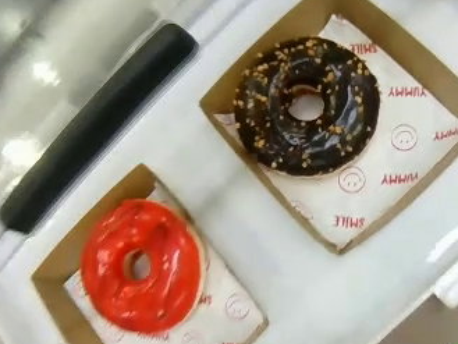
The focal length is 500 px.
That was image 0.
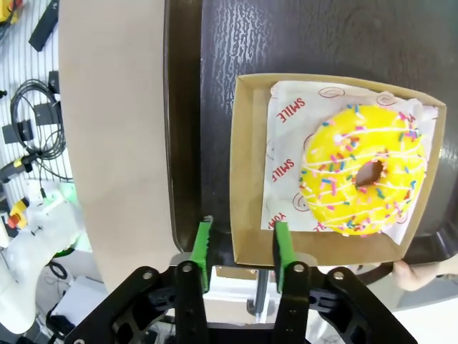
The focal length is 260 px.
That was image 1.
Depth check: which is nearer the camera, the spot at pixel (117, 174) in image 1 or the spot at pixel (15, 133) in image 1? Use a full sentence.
For the spot at pixel (117, 174) in image 1 versus the spot at pixel (15, 133) in image 1, closer to the camera is the spot at pixel (117, 174) in image 1.

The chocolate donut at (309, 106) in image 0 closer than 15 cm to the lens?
no

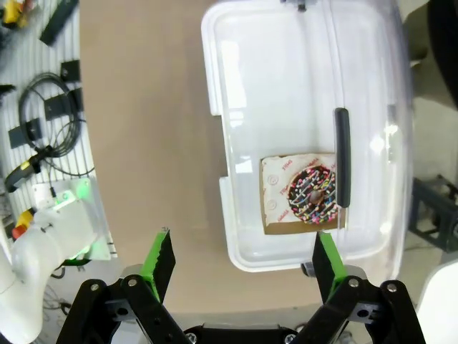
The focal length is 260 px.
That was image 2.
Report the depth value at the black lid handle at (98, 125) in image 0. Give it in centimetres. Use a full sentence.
The camera depth at the black lid handle at (98, 125) in image 0 is 15.9 cm.

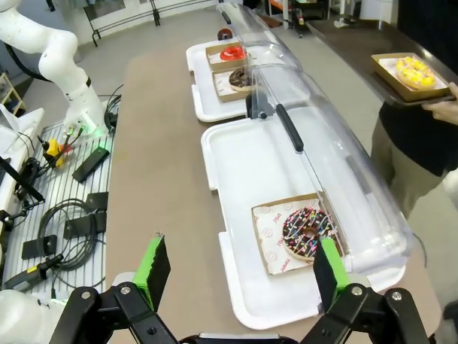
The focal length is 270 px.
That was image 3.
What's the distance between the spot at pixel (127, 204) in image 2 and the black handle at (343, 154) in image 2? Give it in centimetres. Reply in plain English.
Straight-line distance, the spot at pixel (127, 204) in image 2 to the black handle at (343, 154) in image 2: 38.7 cm.

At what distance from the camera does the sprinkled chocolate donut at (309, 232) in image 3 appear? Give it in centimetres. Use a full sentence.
The distance from the camera to the sprinkled chocolate donut at (309, 232) in image 3 comes out to 43.7 cm.

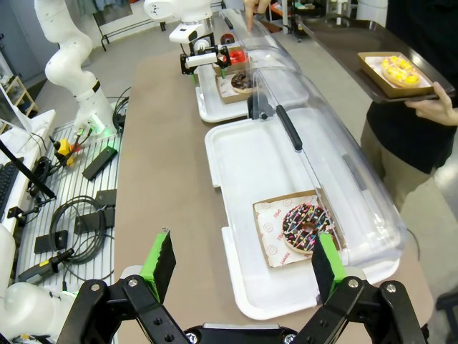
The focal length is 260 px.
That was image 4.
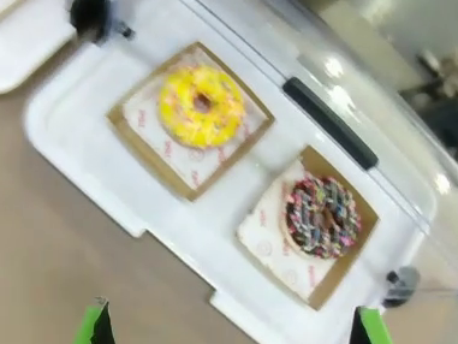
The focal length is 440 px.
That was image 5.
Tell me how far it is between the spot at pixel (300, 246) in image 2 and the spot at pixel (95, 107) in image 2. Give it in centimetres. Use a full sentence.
A string stretched from the spot at pixel (300, 246) in image 2 to the spot at pixel (95, 107) in image 2 would measure 44.7 cm.

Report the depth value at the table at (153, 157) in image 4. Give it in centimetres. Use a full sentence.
The range from the camera to the table at (153, 157) in image 4 is 65.1 cm.

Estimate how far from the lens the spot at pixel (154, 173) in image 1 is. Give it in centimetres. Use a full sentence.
The camera depth at the spot at pixel (154, 173) in image 1 is 44.5 cm.

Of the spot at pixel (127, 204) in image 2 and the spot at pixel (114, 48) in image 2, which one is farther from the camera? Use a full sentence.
Of the two, the spot at pixel (114, 48) in image 2 and the spot at pixel (127, 204) in image 2, the farther is the spot at pixel (127, 204) in image 2.

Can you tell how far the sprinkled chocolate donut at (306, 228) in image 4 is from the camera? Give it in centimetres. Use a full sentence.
The sprinkled chocolate donut at (306, 228) in image 4 appears at a camera distance of 43.8 cm.

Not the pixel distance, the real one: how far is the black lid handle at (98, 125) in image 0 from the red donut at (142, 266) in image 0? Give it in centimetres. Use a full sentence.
In the real scene, the black lid handle at (98, 125) in image 0 and the red donut at (142, 266) in image 0 are separated by 19.6 cm, point to point.

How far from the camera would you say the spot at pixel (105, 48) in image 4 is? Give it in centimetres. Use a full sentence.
From the lens, the spot at pixel (105, 48) in image 4 is about 301.8 cm away.

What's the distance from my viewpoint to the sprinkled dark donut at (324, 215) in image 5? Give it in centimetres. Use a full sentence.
The camera depth at the sprinkled dark donut at (324, 215) in image 5 is 48.2 cm.

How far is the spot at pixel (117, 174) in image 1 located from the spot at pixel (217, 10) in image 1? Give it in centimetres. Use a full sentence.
The distance from the spot at pixel (117, 174) in image 1 to the spot at pixel (217, 10) in image 1 is 32.9 cm.

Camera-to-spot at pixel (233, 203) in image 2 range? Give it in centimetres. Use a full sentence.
The distance from the camera to the spot at pixel (233, 203) in image 2 comes out to 42.7 cm.

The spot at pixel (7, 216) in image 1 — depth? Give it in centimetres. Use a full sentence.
The range from the camera to the spot at pixel (7, 216) in image 1 is 73.1 cm.

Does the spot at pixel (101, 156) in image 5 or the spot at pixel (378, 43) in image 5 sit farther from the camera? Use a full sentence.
Comparing the spot at pixel (101, 156) in image 5 with the spot at pixel (378, 43) in image 5, the object at greater depth is the spot at pixel (378, 43) in image 5.

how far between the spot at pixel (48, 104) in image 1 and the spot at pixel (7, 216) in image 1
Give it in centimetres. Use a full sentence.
The vector from the spot at pixel (48, 104) in image 1 to the spot at pixel (7, 216) in image 1 has a length of 54.0 cm.

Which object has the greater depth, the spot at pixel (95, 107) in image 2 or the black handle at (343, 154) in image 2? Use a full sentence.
Of the pair the spot at pixel (95, 107) in image 2 and the black handle at (343, 154) in image 2, the one farther out is the spot at pixel (95, 107) in image 2.

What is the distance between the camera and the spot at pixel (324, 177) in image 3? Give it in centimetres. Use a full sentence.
Measured from the camera, the spot at pixel (324, 177) in image 3 is 32.9 cm away.

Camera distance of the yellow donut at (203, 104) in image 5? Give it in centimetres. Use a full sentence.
Relative to the camera, the yellow donut at (203, 104) in image 5 sits at a depth of 48.3 cm.

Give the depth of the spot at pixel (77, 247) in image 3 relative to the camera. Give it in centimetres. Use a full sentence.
The spot at pixel (77, 247) in image 3 lies at roughly 67.6 cm from the camera.

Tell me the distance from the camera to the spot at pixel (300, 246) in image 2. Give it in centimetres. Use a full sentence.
The spot at pixel (300, 246) in image 2 has a depth from the camera of 43.9 cm.

